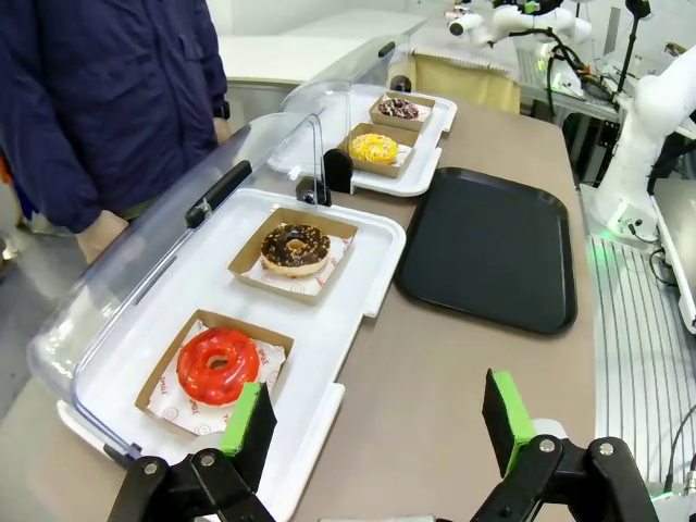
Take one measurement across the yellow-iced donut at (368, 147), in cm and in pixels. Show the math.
Real span: about 8.8 cm
Opposite edges: (352, 143), (397, 153)
Apparent span = sqrt((397 - 352)^2 + (153 - 143)^2) = 46 px
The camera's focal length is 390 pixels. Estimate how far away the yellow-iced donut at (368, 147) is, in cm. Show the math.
Depth = focal length * real span / apparent span = 390 * 8.8 / 46 = 74.6 cm
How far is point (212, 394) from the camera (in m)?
0.375
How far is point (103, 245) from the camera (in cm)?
60.5
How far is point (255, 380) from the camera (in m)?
0.397
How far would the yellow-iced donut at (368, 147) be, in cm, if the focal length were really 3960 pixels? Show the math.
Depth = focal length * real span / apparent span = 3960 * 8.8 / 46 = 757.6 cm
